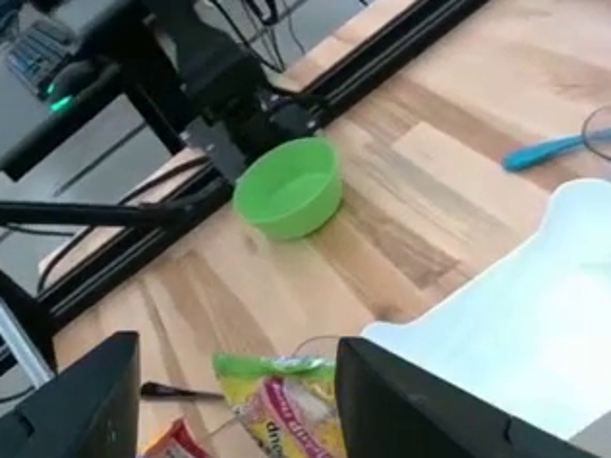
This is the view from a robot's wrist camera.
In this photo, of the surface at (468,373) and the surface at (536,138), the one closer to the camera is the surface at (468,373).
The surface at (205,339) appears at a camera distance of 62.7 cm.
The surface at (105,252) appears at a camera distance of 79.0 cm.
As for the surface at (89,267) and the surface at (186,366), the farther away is the surface at (89,267).
